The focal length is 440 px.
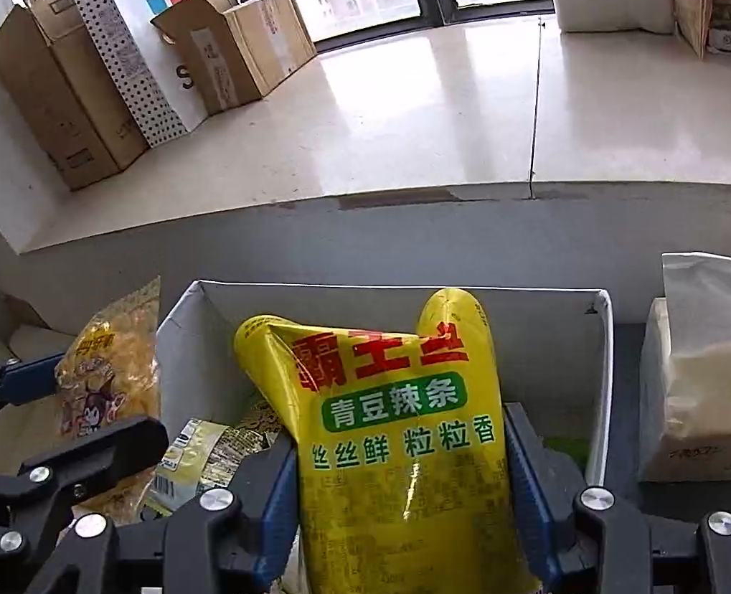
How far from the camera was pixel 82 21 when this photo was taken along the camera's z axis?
0.528 metres

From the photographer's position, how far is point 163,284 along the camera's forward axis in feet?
1.687

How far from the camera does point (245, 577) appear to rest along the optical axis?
6.4 cm

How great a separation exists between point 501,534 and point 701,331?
16.9cm

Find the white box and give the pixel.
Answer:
[601, 365]

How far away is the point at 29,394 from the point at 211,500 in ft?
0.498

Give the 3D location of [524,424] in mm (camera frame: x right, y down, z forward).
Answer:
(39, 32, 101)

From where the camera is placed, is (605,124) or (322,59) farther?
(322,59)

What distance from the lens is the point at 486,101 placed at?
362mm

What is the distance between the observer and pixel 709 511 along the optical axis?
184 millimetres

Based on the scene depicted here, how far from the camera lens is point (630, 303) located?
0.288 m

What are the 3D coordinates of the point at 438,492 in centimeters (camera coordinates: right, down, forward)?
(1.6, 4.5, 9.3)

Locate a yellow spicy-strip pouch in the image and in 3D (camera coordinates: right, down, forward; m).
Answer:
(404, 451), at (0.009, 0.036, 0.098)

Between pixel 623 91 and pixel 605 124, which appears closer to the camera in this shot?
pixel 605 124

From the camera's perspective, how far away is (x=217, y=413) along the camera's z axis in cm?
34.5

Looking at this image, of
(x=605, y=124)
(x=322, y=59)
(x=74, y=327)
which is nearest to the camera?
(x=605, y=124)

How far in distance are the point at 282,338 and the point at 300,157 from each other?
321 millimetres

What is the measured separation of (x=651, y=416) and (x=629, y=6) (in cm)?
50.3

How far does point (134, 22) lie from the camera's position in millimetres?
537
